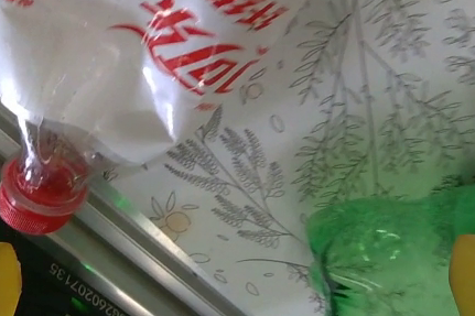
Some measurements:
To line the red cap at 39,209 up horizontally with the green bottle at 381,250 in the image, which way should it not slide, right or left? Left.
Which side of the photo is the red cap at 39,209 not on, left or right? Right.
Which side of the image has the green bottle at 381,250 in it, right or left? Right.
